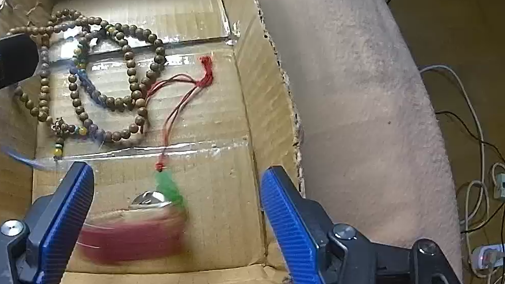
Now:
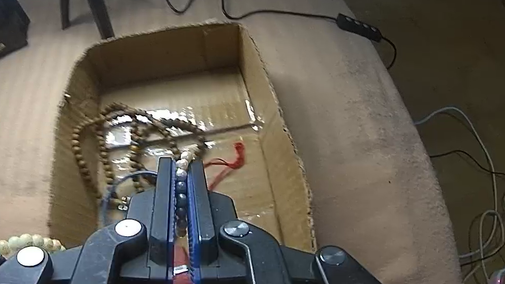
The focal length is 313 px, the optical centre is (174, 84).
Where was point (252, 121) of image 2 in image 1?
[225, 34]
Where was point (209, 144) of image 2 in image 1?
[171, 58]
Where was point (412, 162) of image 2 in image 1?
[414, 104]
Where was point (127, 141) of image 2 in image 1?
[76, 52]
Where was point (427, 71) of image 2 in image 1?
[419, 26]
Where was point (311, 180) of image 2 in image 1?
[296, 109]
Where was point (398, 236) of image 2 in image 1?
[398, 189]
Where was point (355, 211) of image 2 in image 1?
[349, 152]
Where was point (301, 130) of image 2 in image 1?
[285, 50]
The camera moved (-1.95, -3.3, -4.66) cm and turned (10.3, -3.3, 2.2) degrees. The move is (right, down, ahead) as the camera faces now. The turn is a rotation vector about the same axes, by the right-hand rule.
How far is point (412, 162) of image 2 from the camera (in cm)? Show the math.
Same point in image 1: (414, 104)
Lens distortion: too large to triangulate
Depth by eye ≈ 23.5 cm
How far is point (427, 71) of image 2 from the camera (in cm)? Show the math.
Same point in image 1: (419, 26)
Lens distortion: too large to triangulate
Depth by eye ≈ 65.5 cm
